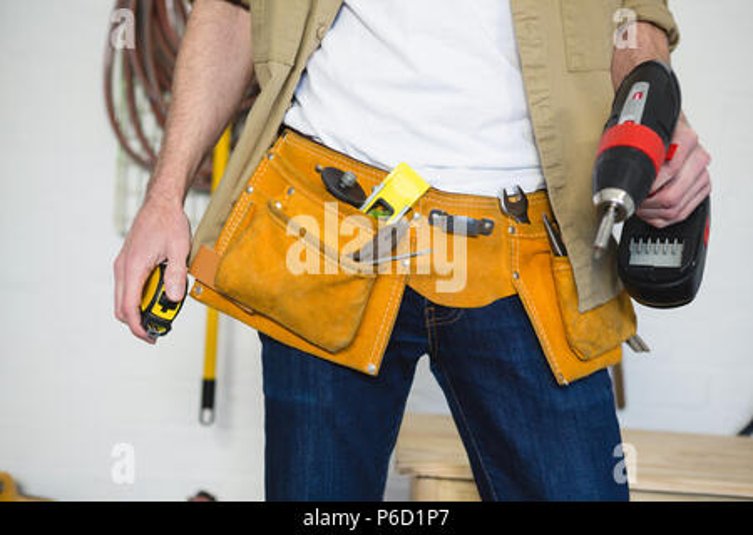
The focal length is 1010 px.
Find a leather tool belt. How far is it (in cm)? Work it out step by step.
Position in the image: (363, 301)
Opposite edges: (203, 248), (631, 311)
Size in the image = sqrt((631 - 203)^2 + (311 - 248)^2) = 433 px
True size: about 42.7 cm
Distance from the camera = focal length * true size / size in the image = 1010 * 42.7 / 433 = 99.6 cm
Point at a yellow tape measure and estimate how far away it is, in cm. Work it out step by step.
Position in the image: (158, 305)
Opposite edges: (158, 266), (158, 335)
Size in the image = 335 - 266 = 69 px
True size: about 6.8 cm
Distance from the camera = focal length * true size / size in the image = 1010 * 6.8 / 69 = 99.5 cm
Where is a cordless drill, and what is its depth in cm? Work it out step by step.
Position in the image: (631, 184)
Opposite edges: (633, 71), (660, 306)
Size in the image = sqrt((660 - 633)^2 + (306 - 71)^2) = 237 px
True size: about 21.4 cm
Distance from the camera = focal length * true size / size in the image = 1010 * 21.4 / 237 = 91.2 cm
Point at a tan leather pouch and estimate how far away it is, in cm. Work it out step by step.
Position in the image: (300, 263)
Opposite edges: (250, 178), (368, 373)
Size in the image = sqrt((368 - 250)^2 + (373 - 178)^2) = 228 px
True size: about 22.5 cm
Distance from the camera = focal length * true size / size in the image = 1010 * 22.5 / 228 = 99.7 cm
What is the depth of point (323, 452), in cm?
97.0
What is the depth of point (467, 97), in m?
0.991
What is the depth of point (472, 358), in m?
1.000
